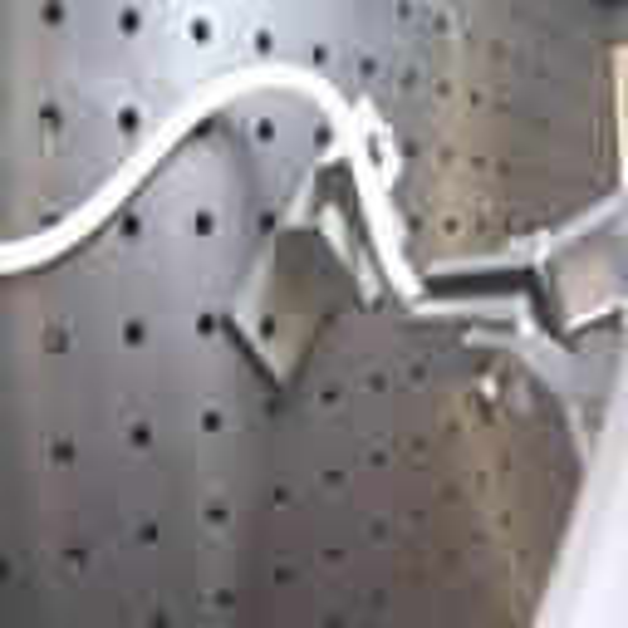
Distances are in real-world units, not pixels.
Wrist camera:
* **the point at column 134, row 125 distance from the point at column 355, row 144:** 7cm.
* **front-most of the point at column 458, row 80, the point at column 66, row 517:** The point at column 66, row 517.
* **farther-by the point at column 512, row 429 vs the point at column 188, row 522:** 11cm.
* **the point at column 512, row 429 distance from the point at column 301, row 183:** 17cm.
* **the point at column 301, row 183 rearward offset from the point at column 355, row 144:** 3cm.
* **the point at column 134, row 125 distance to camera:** 16cm.
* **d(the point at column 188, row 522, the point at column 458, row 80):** 20cm.
